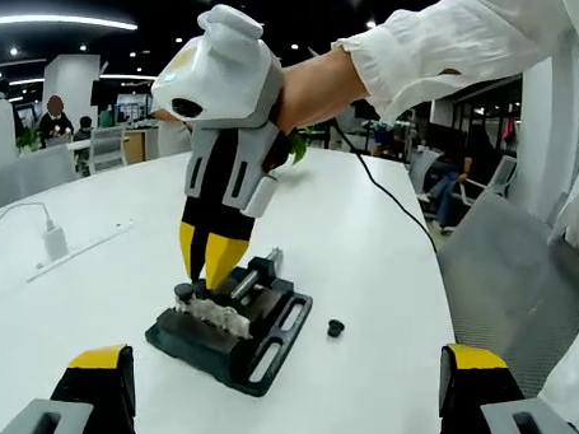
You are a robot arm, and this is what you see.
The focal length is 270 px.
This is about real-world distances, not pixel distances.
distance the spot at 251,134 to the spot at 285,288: 18.9 centimeters
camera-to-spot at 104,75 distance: 426.9 centimeters
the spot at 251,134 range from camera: 18.7 centimeters
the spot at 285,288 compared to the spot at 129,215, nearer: the spot at 285,288
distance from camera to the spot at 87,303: 26.7 centimeters
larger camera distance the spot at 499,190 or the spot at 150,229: the spot at 499,190
